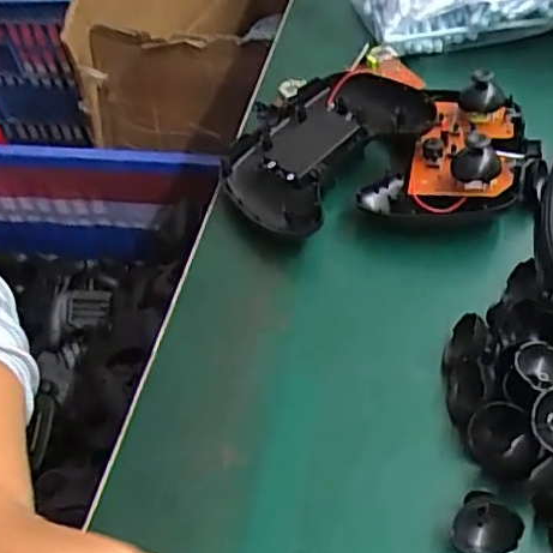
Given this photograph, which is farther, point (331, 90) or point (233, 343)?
point (331, 90)

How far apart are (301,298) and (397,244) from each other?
0.06m

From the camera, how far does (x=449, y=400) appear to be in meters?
0.31

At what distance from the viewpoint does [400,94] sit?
421mm

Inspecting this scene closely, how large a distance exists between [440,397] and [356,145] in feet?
0.56

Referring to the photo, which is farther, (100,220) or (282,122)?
(100,220)

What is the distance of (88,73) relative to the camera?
3.839 feet

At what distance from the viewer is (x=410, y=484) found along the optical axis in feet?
0.94

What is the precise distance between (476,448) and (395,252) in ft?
0.41

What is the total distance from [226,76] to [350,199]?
0.76 metres

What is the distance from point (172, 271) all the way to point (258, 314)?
1.815ft

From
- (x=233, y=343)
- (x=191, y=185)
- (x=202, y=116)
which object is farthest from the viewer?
(x=202, y=116)

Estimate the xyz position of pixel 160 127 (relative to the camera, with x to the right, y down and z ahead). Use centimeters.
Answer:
(-20.0, -25.6, 121.6)

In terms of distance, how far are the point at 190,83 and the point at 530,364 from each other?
0.95m

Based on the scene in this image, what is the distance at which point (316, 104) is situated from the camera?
1.453ft

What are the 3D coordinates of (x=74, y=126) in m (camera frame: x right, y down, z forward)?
(-0.474, -0.353, 1.671)

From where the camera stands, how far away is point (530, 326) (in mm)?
323

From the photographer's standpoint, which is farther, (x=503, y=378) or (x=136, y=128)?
(x=136, y=128)

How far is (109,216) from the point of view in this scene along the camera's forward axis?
112.2 cm

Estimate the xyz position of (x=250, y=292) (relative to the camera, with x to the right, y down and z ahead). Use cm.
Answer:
(-1.4, 0.9, 38.2)

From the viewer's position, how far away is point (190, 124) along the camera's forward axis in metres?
1.18

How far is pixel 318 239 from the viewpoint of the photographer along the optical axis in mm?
396

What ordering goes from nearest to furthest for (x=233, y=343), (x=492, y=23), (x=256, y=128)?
(x=233, y=343) → (x=256, y=128) → (x=492, y=23)
